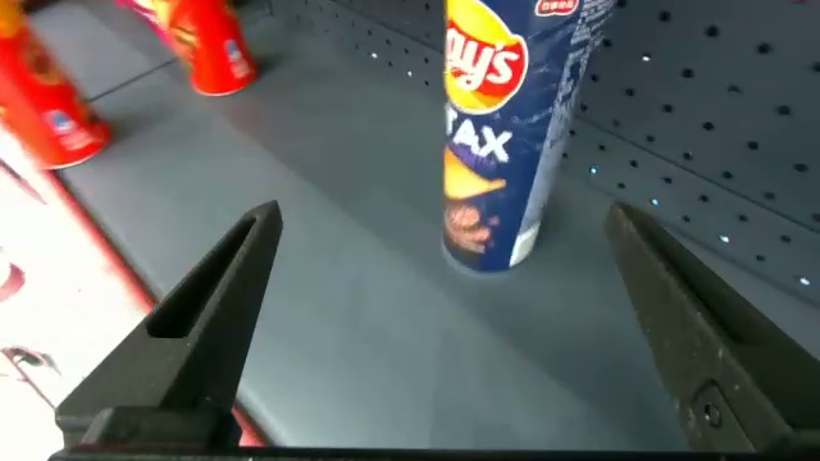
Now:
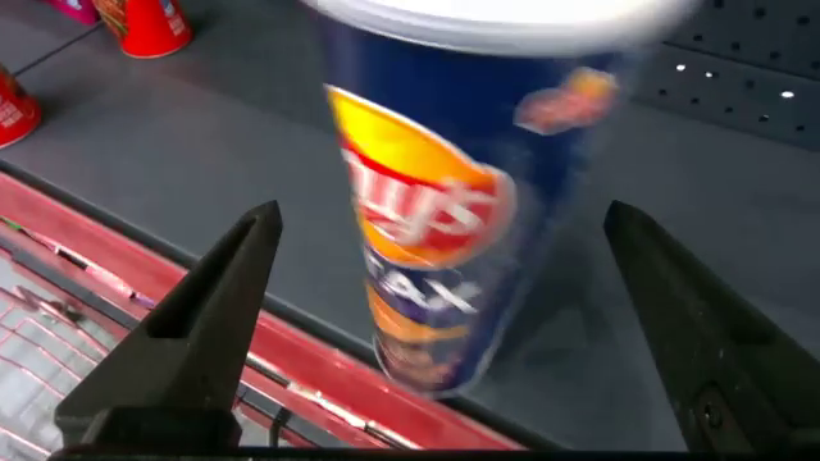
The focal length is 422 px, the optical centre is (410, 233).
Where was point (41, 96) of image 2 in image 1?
[112, 121]
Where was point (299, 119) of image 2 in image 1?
[320, 184]
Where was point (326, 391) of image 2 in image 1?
out of view
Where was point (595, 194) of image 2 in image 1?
[600, 342]
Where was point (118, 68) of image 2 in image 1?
[185, 99]
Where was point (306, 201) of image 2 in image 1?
[296, 278]
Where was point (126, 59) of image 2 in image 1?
[194, 91]
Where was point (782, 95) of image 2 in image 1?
out of view
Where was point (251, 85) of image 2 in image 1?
[290, 137]
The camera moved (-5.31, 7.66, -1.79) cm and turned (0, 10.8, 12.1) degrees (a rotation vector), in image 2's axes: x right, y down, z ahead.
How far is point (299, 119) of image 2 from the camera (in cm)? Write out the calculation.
In image 1: (320, 184)
Lens distortion: small
Without the rotation = (320, 184) rotated by (0, -10.8, -12.1) degrees = (224, 211)
Parallax in y = 211 − 119 = 92 px
Pixels from centre = 211 − 233 = -22 px
Depth = (focal length × move down − pixels from centre × move ahead) ÷ parallax = (422 × 7.66 − (-22) × (-1.79)) ÷ 92 = (3232.52 − 39.38) ÷ 92 = 3193.14 ÷ 92 = 34.7 cm
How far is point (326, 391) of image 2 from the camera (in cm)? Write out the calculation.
In image 1: out of view, so can't triangulate
Estimated depth ≈ 23.8 cm
